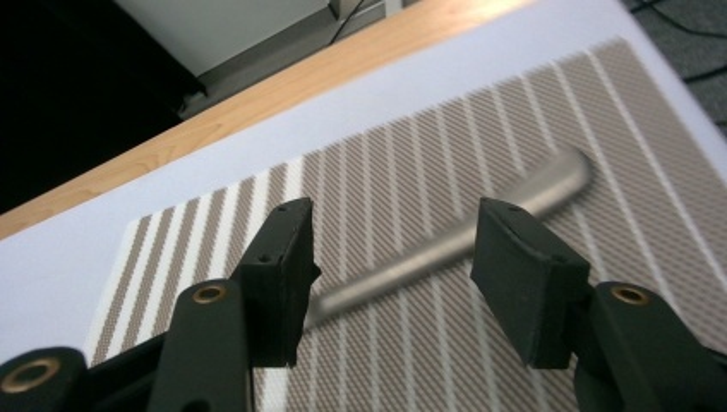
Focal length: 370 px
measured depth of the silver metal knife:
0.13 metres
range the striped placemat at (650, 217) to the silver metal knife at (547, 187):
0.03 metres
